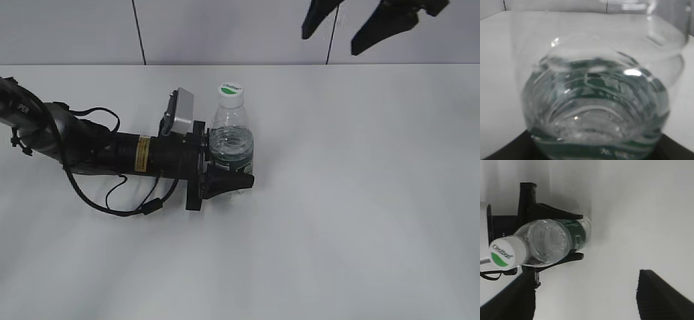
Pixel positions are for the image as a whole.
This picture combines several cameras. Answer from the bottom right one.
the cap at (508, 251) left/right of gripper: left
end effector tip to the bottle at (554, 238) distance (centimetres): 17.2
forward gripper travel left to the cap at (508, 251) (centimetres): 10.1
